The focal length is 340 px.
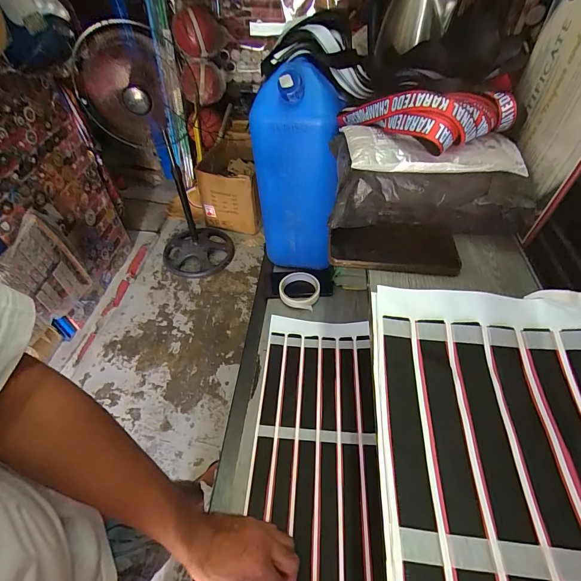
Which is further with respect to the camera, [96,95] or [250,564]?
[96,95]

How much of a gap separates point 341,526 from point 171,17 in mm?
2848

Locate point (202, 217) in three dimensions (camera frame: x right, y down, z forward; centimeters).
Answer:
(-58.6, -49.0, 229.9)

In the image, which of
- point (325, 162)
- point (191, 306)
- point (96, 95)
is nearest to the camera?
point (325, 162)

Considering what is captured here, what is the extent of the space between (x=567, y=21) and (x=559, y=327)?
364 millimetres

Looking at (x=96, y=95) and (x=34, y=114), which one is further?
(x=96, y=95)

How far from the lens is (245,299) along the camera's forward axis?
1.876 meters

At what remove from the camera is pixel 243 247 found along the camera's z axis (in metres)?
2.109

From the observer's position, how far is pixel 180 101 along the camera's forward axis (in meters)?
2.247

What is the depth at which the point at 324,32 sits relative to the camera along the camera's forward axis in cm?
64.7

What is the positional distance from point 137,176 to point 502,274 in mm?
2647

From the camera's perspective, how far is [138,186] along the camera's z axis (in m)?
2.564

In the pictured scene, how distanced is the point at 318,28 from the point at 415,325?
595 millimetres

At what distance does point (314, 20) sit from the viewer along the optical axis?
0.619 meters

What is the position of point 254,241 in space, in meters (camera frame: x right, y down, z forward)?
(-0.222, -0.307, 2.143)

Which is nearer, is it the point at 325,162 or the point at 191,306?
the point at 325,162

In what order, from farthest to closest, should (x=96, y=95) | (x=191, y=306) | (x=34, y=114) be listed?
1. (x=191, y=306)
2. (x=96, y=95)
3. (x=34, y=114)

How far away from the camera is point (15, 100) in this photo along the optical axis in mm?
1282

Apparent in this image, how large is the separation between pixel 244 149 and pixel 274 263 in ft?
5.706

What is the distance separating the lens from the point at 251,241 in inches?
84.60

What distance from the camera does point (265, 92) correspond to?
1.933ft

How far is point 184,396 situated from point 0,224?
3.086 feet

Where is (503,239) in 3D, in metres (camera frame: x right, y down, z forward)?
(0.284, -0.068, 0.459)
